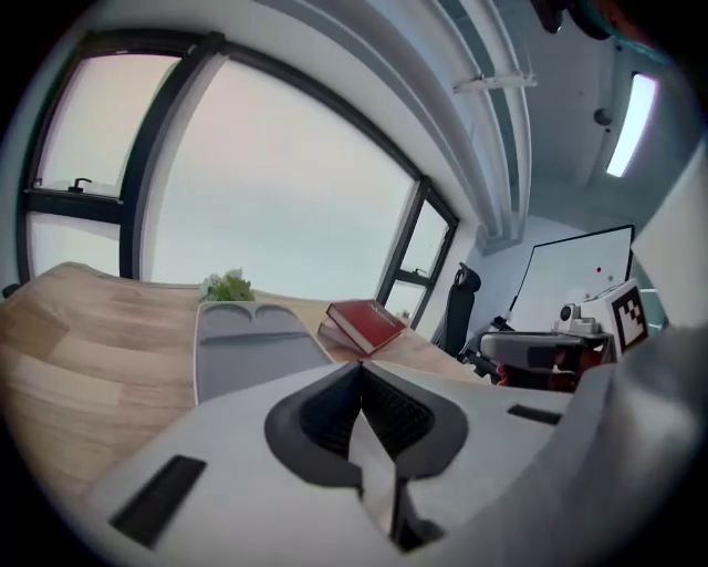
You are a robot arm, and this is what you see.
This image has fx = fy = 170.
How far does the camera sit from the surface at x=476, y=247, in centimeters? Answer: 189.1 centimeters
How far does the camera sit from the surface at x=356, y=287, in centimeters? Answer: 131.2 centimeters
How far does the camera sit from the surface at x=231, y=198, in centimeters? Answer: 61.9 centimeters
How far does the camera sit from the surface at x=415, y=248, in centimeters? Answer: 157.5 centimeters
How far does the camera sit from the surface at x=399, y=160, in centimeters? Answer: 104.2 centimeters
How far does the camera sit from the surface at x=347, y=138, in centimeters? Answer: 81.1 centimeters
